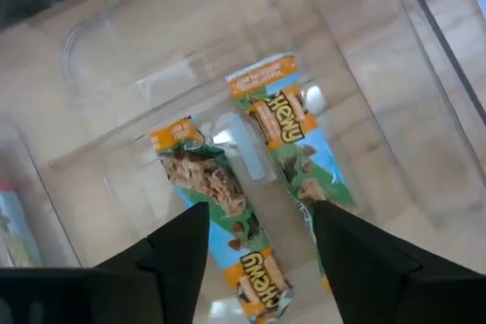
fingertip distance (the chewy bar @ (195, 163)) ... 0.07 m
